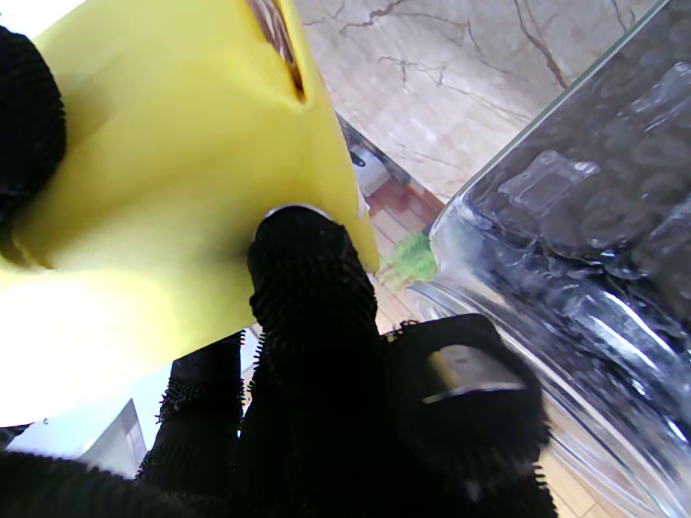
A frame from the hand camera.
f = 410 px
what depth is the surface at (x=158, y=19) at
About 8.1 cm.
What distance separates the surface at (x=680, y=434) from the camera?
About 9.5 cm.
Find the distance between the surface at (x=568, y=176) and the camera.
About 10.7 cm.
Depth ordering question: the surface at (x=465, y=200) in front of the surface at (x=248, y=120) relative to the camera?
No.
